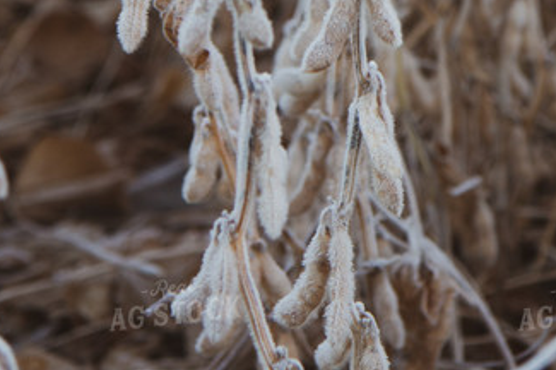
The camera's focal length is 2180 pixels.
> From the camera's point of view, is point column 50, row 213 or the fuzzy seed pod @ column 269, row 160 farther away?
The farther one is point column 50, row 213.
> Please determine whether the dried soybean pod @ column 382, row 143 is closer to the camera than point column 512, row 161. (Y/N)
Y
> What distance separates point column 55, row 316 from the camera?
About 99.7 centimeters.
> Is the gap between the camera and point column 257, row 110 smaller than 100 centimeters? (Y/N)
Y
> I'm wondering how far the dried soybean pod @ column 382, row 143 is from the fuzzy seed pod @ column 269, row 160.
About 3.6 centimeters apart.
